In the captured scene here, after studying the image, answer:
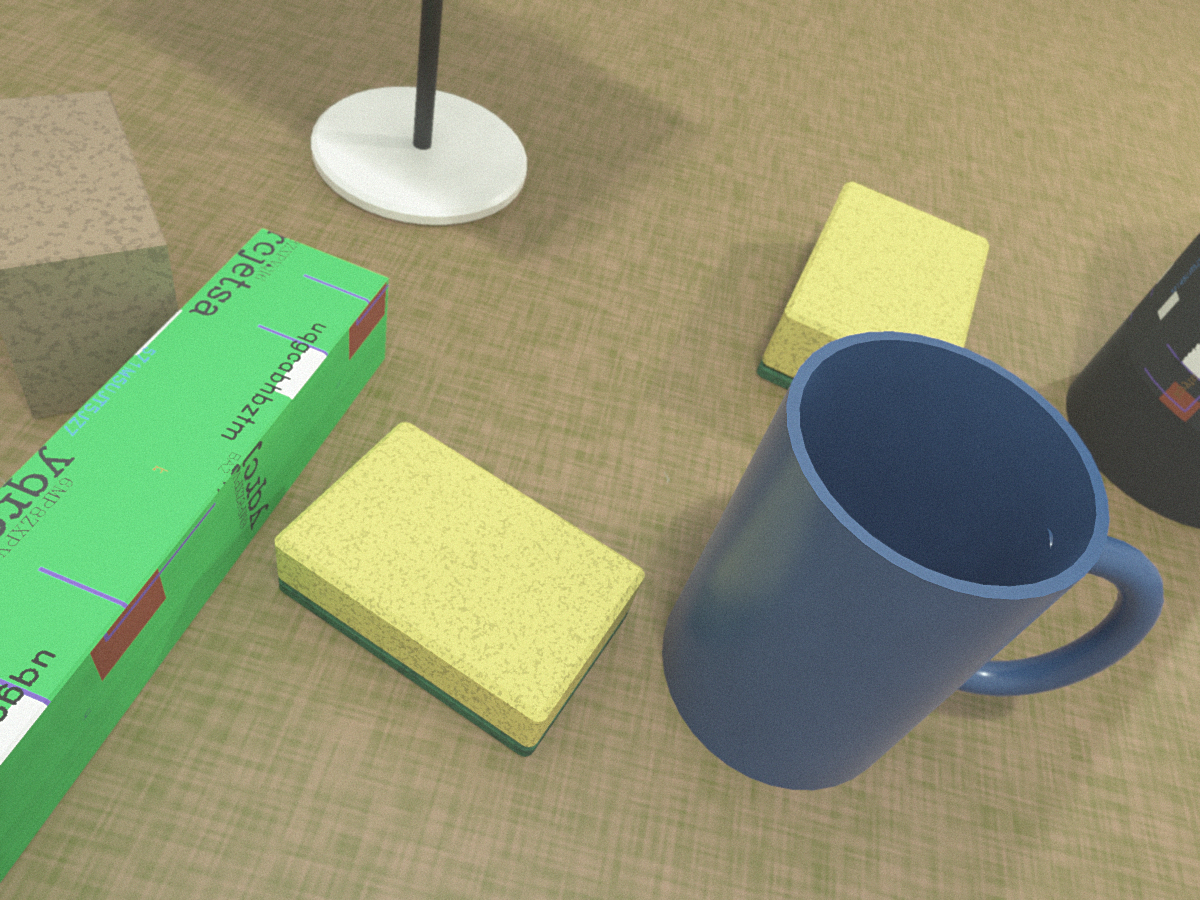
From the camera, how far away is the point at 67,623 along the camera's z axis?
0.713 feet

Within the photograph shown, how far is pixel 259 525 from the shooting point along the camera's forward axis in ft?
0.933

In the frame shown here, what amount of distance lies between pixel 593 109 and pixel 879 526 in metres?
0.277

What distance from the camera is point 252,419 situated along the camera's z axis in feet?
0.863

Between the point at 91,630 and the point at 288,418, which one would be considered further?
the point at 288,418

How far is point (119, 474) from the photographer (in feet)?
0.801

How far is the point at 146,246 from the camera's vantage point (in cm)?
26.7

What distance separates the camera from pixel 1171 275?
35.2cm

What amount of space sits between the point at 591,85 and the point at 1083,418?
0.278 meters

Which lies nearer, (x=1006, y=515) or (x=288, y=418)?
(x=1006, y=515)

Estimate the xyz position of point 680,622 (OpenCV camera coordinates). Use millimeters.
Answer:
(23, 49, 272)

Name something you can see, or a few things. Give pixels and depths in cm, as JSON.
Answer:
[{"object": "sponge", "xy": [877, 280], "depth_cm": 36.9}]

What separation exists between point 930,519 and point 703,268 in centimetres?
17.6

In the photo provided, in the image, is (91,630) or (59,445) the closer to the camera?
(91,630)

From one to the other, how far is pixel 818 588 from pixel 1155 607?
9.0 cm

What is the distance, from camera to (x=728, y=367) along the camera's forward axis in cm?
37.3

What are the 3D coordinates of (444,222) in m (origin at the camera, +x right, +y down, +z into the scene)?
(-0.063, -0.092, 0.387)

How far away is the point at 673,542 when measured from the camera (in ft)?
1.033
